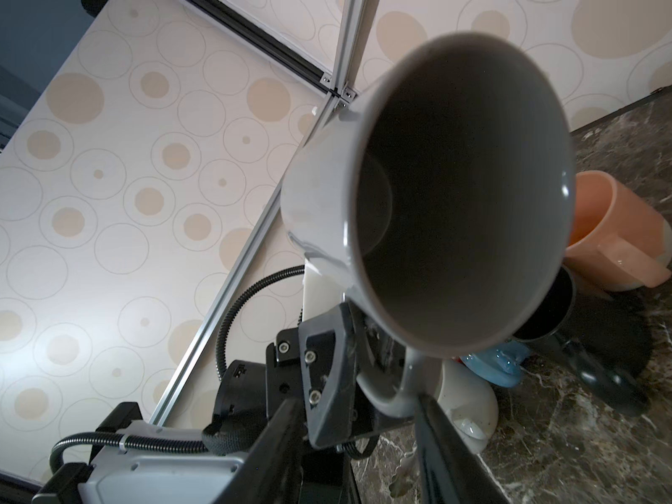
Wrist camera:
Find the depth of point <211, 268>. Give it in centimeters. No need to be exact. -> 69 centimeters.
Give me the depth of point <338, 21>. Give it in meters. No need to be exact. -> 0.54 meters.
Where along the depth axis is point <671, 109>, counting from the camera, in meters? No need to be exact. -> 0.30 meters.
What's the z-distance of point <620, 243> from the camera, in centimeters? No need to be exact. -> 21 centimeters.
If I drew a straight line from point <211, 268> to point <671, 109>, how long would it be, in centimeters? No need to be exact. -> 81 centimeters.
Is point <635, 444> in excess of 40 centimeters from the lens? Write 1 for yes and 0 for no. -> 0
